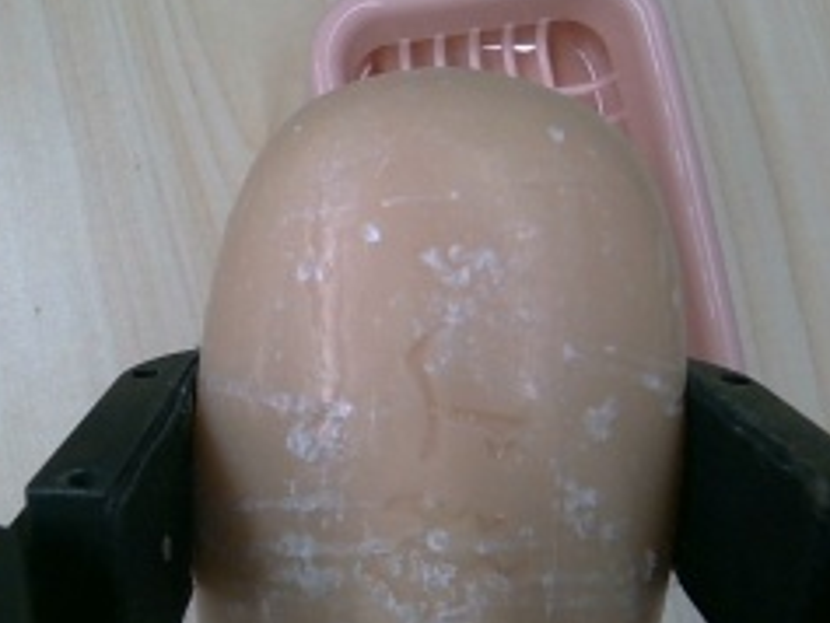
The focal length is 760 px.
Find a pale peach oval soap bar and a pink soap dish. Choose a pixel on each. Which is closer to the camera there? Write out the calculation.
Pale peach oval soap bar: at (439, 442), depth ≈ 6.9 cm
Pink soap dish: at (551, 22), depth ≈ 18.4 cm
Compare the depths: 6.9 < 18.4
Closer to the camera: pale peach oval soap bar
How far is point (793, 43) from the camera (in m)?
0.215
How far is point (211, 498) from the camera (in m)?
0.078
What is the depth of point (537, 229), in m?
0.070
